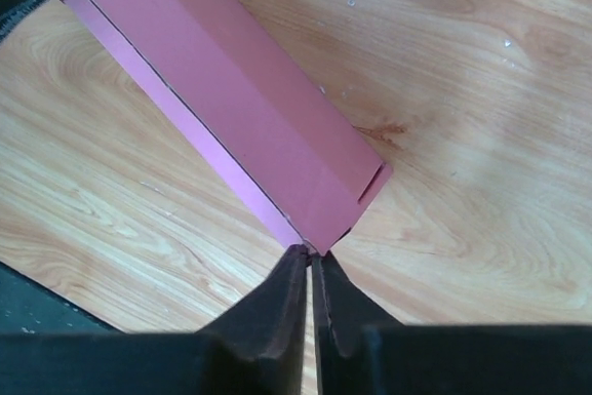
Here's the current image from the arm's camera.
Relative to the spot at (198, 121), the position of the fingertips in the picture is lower.
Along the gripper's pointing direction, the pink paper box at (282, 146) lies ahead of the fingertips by 31 millimetres.
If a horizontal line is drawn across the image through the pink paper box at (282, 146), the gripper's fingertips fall below it.
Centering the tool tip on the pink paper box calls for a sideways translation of 4 millimetres left.
